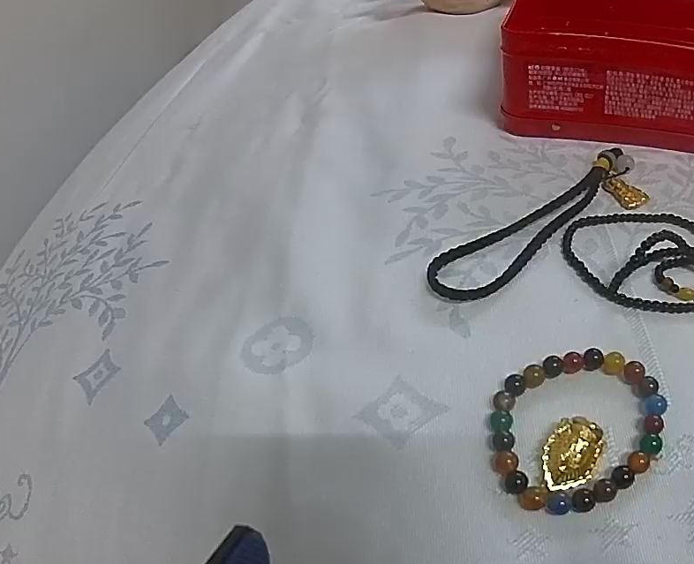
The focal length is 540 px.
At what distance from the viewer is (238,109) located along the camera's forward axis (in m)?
0.444

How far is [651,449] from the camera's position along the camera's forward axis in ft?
0.498

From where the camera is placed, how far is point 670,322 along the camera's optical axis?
18.8 cm

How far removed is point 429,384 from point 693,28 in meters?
0.439

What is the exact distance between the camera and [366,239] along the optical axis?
0.268 metres

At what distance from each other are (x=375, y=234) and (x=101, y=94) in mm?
1262

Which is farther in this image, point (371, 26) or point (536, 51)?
point (371, 26)

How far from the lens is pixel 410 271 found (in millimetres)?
243

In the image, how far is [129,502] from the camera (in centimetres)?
19.6

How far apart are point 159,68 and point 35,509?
4.885 feet

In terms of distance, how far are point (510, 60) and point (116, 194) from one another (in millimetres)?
298

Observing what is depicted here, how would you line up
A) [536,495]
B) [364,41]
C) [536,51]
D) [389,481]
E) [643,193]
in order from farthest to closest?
1. [364,41]
2. [536,51]
3. [643,193]
4. [389,481]
5. [536,495]

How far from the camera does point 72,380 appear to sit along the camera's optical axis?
0.259 metres

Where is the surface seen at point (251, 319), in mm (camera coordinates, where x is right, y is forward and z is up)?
(-45, 249, -16)

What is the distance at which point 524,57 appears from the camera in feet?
0.903

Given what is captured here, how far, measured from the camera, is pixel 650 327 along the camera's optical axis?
18.8 centimetres

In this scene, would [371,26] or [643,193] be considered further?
[371,26]

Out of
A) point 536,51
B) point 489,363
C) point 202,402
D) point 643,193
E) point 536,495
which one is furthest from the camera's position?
point 536,51

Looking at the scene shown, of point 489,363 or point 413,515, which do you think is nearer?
point 413,515

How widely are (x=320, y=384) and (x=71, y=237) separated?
27.0cm

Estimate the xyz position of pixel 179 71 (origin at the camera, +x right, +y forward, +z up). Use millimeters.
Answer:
(-211, 598, 253)

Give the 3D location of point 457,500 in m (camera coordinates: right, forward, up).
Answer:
(0.034, 0.161, -0.069)

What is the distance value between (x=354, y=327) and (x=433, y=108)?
197mm
